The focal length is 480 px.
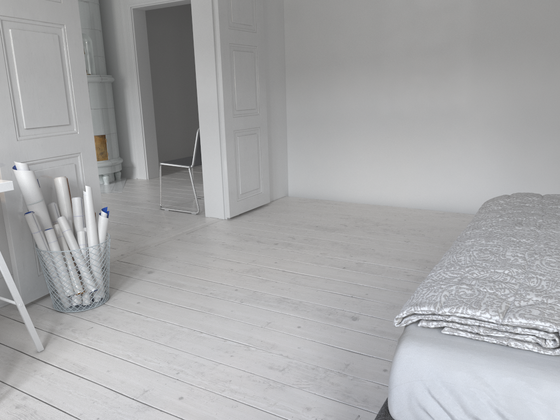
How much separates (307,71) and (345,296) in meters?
2.85

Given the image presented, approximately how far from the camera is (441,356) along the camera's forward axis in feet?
3.54

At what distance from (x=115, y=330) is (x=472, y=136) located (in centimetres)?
328

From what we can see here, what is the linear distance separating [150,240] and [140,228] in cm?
42

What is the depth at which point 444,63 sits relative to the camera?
13.6 ft

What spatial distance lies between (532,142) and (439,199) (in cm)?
89

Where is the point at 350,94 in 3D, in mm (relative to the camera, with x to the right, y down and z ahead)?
(672, -1084, 4637)

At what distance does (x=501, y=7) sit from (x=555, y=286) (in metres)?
3.35

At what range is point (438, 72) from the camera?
4.18 m

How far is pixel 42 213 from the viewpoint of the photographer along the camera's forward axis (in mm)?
2482

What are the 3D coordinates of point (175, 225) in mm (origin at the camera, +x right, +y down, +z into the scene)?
(-895, 144, 4165)

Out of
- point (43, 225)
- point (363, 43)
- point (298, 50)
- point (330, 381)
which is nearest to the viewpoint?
point (330, 381)

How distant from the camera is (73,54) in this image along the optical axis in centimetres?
279

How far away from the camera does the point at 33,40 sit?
2.53 meters

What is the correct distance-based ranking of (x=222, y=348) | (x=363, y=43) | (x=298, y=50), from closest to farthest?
1. (x=222, y=348)
2. (x=363, y=43)
3. (x=298, y=50)

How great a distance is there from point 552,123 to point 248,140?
98.5 inches

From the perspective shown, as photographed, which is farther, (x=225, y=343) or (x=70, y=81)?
(x=70, y=81)

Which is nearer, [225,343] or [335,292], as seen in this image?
[225,343]

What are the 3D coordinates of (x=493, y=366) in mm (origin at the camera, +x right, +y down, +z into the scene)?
(452, 334, 1027)

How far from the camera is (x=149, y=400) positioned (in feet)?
5.87

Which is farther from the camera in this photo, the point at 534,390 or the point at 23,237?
the point at 23,237

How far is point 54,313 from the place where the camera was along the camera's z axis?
2.53 meters

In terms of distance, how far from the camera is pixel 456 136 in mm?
4226
